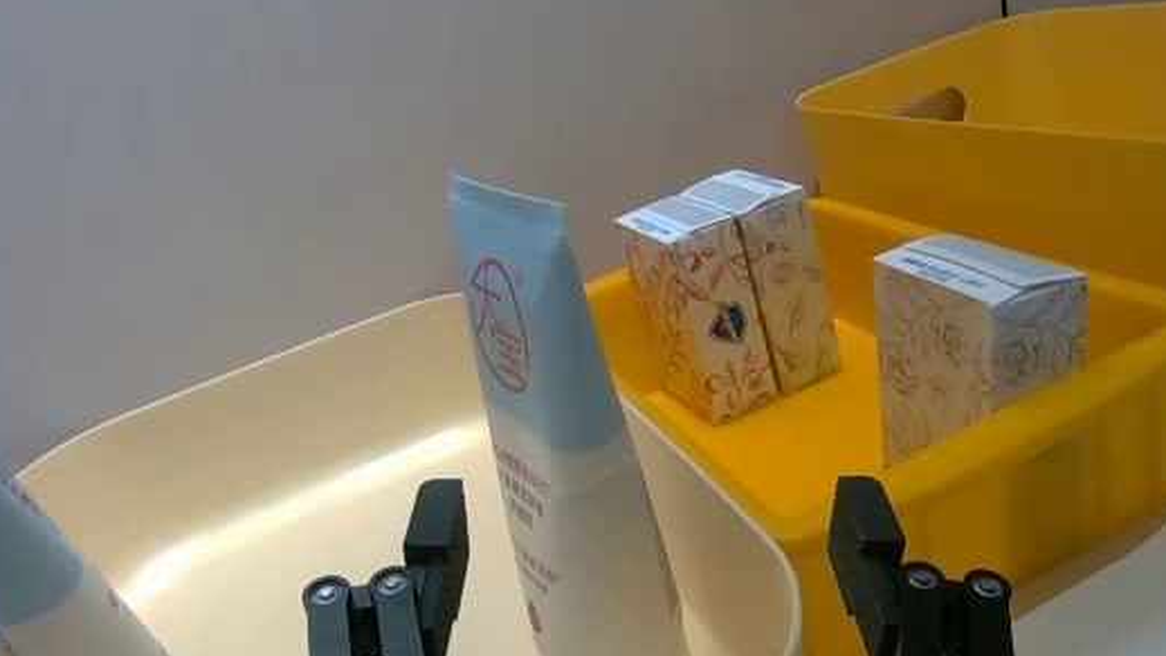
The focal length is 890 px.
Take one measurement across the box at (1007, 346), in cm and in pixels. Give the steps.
True size ~ 6.9 cm
Edges: (880, 351), (1086, 343)
Size in the image = sqrt((1086 - 880)**2 + (351 - 343)**2) = 206 px
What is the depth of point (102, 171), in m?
0.405
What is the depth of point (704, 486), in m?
0.263
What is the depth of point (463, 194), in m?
0.244
